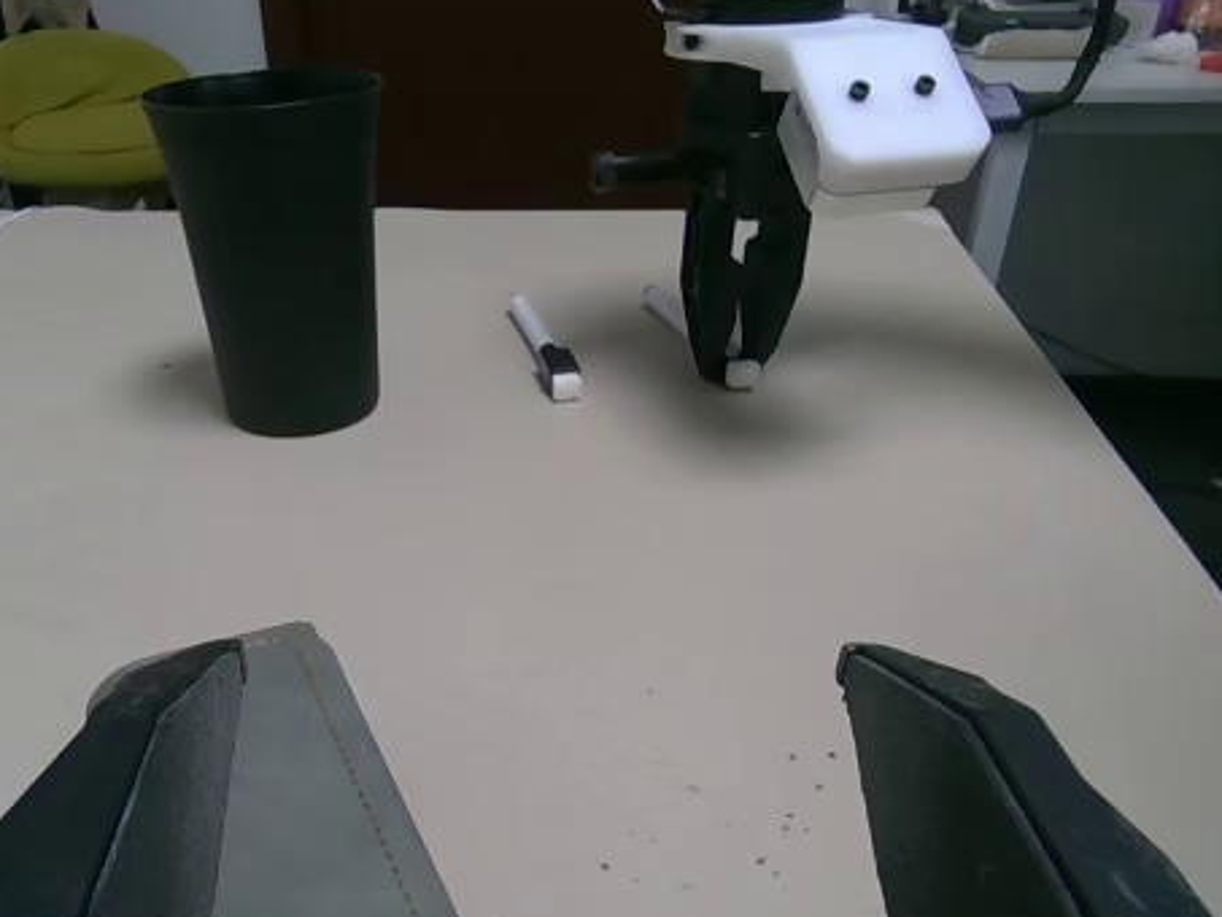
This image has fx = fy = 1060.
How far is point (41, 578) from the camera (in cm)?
32.4
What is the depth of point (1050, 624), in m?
0.28
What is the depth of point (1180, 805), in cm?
22.5
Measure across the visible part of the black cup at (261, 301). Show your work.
Actual span ~ 13.2 cm
Endpoints: (261, 74), (261, 432)
Span in the image = 432 - 74 = 358 px
